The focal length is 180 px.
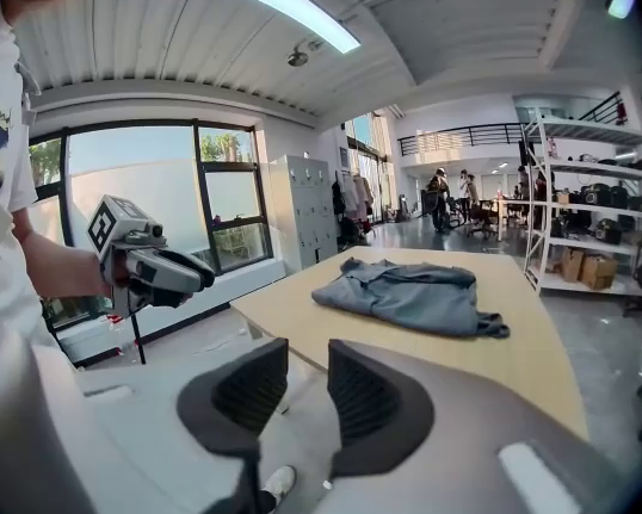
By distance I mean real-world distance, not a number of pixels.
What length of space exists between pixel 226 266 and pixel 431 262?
2.497 m

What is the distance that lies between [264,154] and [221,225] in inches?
49.67

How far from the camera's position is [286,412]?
2.796 feet

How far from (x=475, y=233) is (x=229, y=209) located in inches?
191.44

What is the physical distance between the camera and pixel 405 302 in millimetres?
495

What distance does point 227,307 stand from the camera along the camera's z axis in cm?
213.7

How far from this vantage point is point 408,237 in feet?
12.112

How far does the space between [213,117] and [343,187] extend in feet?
8.333

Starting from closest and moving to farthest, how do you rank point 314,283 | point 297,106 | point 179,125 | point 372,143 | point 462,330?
point 462,330 → point 314,283 → point 179,125 → point 297,106 → point 372,143

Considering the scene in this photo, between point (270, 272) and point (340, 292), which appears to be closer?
point (340, 292)

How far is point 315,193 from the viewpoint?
2624mm

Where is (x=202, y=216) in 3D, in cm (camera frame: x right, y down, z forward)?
(-156.7, -53.6, 206.3)

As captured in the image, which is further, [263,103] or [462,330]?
[263,103]

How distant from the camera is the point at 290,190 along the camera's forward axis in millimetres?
2262

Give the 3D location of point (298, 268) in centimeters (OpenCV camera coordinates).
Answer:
(-31.7, 17.4, 257.4)

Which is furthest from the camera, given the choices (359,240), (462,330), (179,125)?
(359,240)

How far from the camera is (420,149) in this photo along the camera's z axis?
20.093 ft

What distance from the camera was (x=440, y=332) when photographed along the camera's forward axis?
363mm

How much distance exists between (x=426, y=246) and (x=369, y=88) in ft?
9.028

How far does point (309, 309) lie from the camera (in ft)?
1.852

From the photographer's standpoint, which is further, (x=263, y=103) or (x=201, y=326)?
(x=263, y=103)

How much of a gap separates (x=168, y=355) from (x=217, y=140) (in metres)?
2.781

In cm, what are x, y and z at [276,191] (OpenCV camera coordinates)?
(-64.1, -95.2, 245.5)
